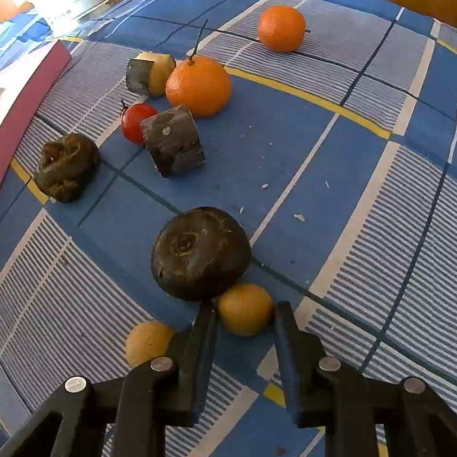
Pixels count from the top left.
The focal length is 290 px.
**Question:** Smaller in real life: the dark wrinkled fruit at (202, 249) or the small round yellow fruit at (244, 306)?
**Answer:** small round yellow fruit

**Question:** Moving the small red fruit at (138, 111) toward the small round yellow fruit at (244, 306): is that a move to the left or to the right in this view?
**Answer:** right

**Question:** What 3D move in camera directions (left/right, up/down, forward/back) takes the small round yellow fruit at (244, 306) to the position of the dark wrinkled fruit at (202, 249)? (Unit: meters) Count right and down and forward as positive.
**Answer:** -0.017, -0.022, 0.004

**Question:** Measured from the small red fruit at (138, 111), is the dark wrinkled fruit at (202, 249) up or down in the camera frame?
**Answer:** down

